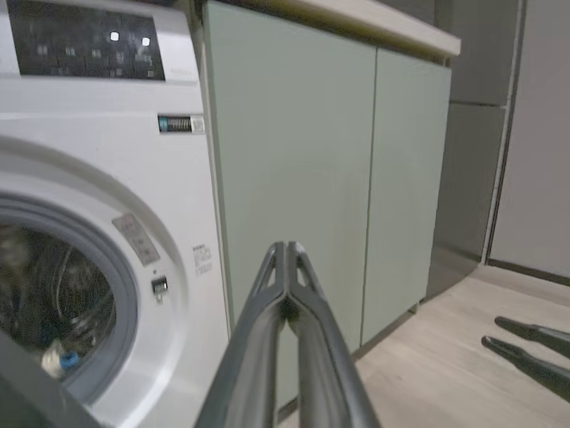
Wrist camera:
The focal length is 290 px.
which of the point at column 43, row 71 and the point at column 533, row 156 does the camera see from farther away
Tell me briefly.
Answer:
The point at column 533, row 156 is more distant.
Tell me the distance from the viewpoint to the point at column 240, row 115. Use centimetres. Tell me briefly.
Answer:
About 42.3cm.
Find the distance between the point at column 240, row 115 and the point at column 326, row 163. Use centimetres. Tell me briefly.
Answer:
I get 21.8cm.
